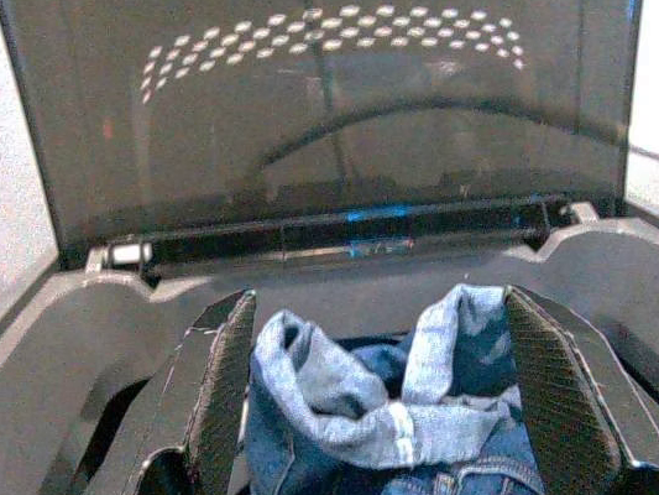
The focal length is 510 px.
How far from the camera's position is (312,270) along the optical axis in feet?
1.242

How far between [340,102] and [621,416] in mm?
323

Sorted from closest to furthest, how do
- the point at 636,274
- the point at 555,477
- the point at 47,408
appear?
the point at 555,477
the point at 47,408
the point at 636,274

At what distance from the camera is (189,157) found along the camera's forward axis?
14.56 inches

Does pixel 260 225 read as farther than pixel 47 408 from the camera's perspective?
Yes

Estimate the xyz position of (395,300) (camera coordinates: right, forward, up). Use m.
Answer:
(0.049, 0.385, -0.040)

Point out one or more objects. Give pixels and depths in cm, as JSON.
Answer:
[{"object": "folded denim", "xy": [398, 443], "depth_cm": 31.7}]

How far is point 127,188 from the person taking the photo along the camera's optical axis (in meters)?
0.371

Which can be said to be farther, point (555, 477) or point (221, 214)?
point (221, 214)

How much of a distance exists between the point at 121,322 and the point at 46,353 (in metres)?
0.057

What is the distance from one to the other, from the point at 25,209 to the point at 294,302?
1.156 ft

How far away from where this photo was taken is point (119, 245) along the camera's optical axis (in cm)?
37.3

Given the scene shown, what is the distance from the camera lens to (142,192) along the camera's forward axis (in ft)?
1.227

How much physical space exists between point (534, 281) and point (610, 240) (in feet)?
0.190

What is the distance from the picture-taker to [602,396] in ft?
0.246

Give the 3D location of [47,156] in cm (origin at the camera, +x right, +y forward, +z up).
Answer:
(-19.9, 35.1, 6.4)

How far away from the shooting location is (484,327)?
37.7 cm

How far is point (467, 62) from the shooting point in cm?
36.2
